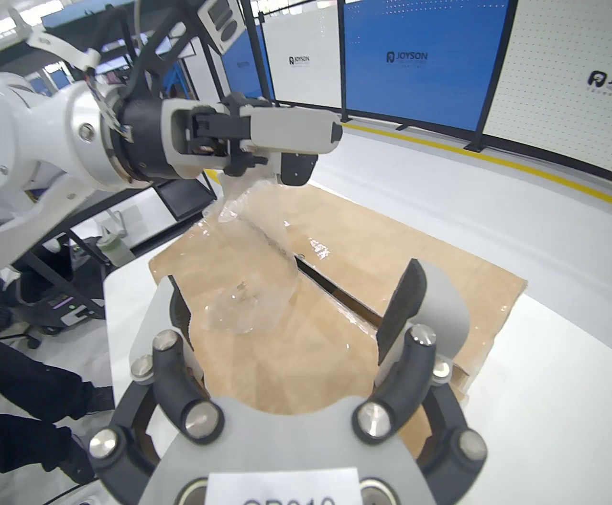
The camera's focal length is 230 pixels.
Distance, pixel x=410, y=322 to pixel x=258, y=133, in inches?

4.7 inches.

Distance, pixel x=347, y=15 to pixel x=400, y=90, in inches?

34.1 inches.

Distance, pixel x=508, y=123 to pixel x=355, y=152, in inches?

47.4 inches.

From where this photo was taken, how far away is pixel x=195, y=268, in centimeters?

24.3 centimeters.

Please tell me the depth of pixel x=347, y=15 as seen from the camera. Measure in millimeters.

1987 millimeters.

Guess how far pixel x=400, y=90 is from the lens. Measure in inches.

82.0 inches.

